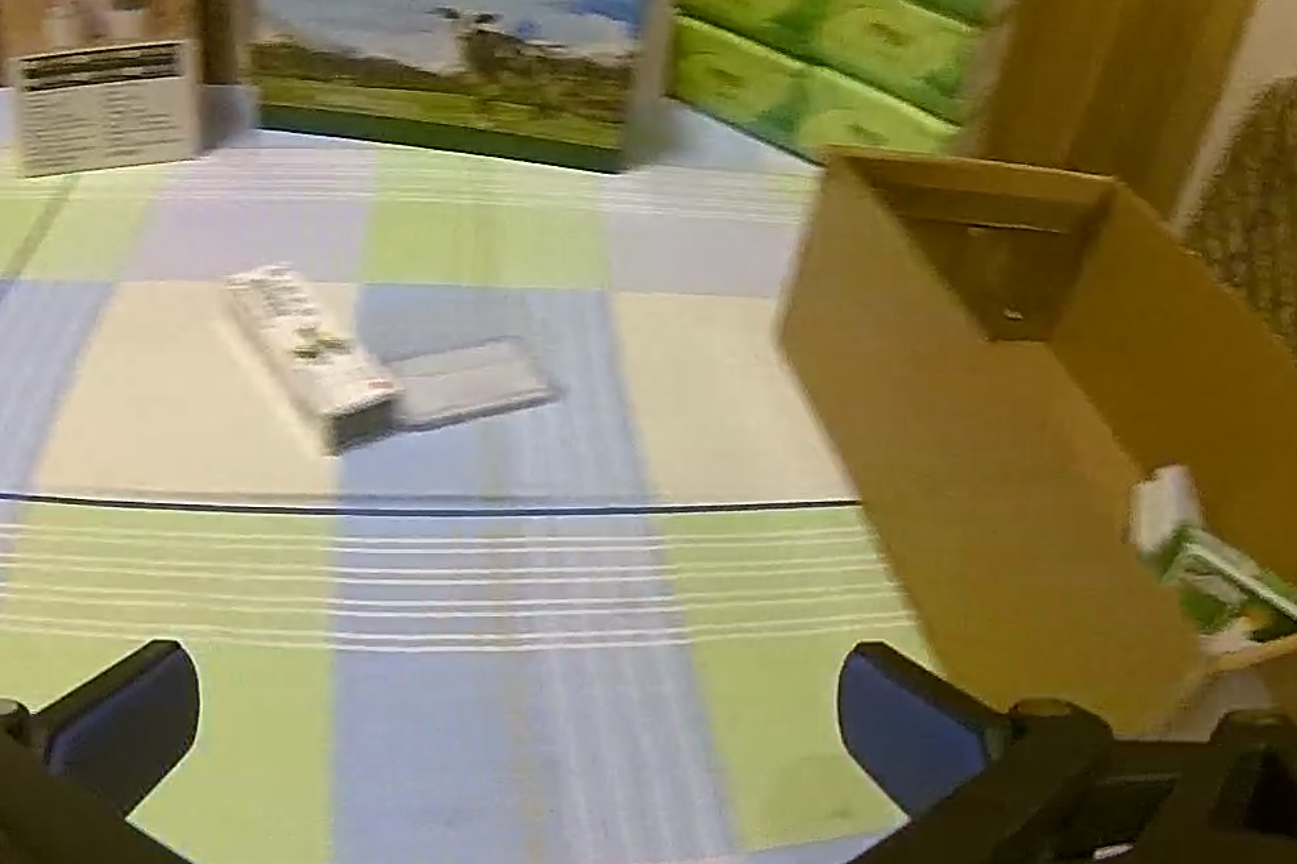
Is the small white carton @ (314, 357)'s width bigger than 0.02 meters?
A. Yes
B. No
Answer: A. Yes
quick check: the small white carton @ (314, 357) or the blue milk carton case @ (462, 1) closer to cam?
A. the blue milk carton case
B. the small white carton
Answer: B. the small white carton
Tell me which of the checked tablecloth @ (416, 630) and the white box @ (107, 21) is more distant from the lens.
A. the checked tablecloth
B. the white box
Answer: B. the white box
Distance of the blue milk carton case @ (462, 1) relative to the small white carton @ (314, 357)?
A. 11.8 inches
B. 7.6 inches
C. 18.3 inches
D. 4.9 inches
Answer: A. 11.8 inches
